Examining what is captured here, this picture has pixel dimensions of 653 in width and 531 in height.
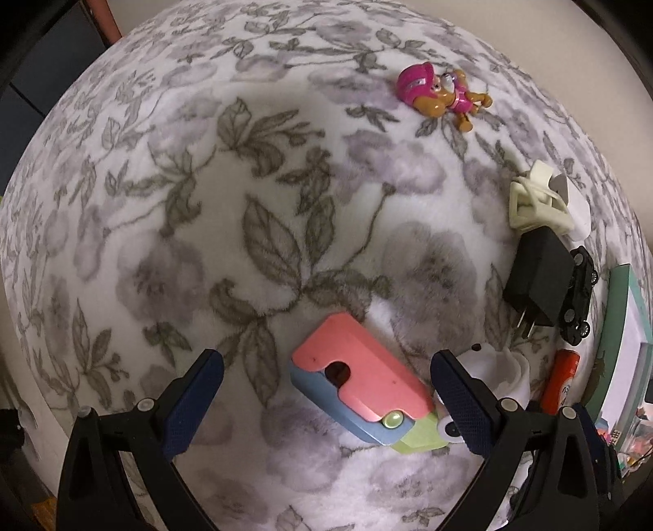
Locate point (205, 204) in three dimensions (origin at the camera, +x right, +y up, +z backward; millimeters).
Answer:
(-70, 45, -130)

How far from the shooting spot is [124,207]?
0.128 metres

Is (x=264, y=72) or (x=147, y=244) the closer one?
(x=147, y=244)

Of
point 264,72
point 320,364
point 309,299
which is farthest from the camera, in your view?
point 264,72

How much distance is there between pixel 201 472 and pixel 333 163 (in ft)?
0.680

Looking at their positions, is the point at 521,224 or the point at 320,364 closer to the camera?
the point at 320,364

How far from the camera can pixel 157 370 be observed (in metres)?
0.117

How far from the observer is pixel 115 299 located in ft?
0.395

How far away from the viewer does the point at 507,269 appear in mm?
131

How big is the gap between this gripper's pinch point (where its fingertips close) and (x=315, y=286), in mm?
33

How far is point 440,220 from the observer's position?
13.3 centimetres

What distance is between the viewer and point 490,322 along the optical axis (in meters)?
0.127

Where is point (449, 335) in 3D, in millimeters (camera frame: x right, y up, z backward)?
(69, -30, -125)

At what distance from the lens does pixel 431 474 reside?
11.4 cm

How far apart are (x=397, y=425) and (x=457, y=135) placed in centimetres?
19.1

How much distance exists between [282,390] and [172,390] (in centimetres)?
6.0

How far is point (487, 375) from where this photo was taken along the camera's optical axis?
99 millimetres

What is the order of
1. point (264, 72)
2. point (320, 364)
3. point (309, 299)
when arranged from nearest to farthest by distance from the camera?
point (320, 364), point (309, 299), point (264, 72)

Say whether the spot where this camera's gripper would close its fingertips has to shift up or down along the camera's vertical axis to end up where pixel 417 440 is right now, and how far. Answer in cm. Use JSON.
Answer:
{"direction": "down", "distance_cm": 4.8}

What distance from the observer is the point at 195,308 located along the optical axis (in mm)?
122

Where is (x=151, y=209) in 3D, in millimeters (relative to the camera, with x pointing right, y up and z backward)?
(-112, 46, -128)

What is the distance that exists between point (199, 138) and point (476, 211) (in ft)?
0.625

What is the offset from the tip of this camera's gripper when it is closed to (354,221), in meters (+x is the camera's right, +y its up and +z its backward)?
(0.016, 0.067, -0.001)

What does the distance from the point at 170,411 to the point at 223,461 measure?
82mm

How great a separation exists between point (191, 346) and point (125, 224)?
97mm

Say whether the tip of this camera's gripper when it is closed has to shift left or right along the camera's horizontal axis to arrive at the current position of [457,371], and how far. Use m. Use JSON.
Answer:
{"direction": "right", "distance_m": 0.054}
